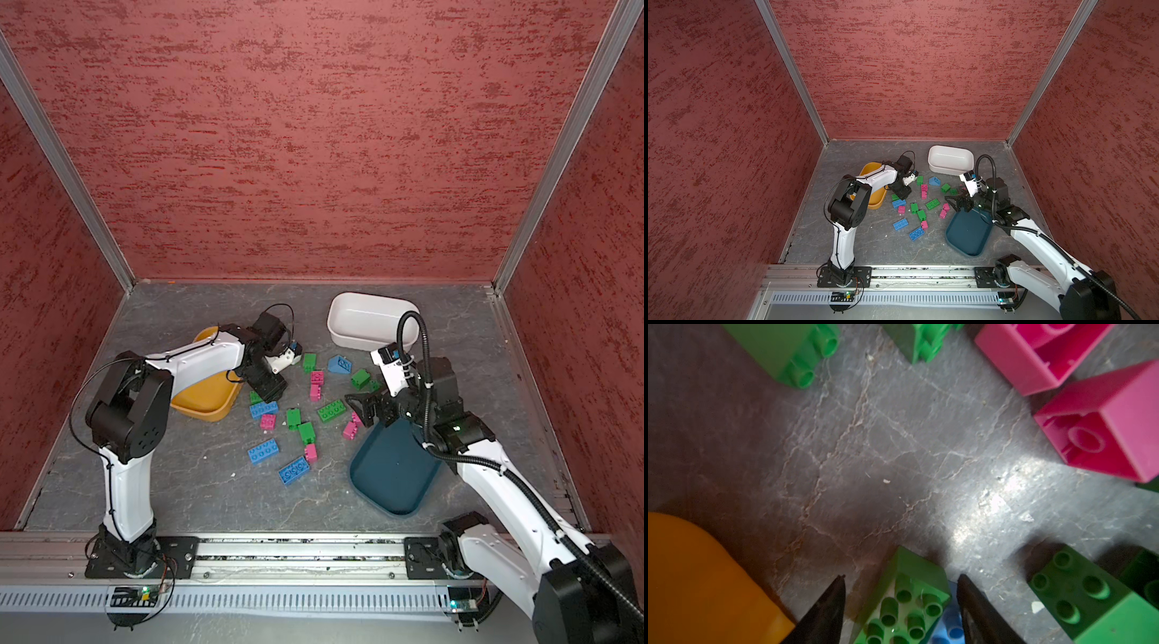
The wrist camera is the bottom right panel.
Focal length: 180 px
[request] Are my finger tips less than 14 millimeters off from the blue brick located at [949, 630]? Return JSON.
[reply] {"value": false}
[request] Are my finger tips less than 20 millimeters off from the green brick located at [905, 600]? Return JSON.
[reply] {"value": true}
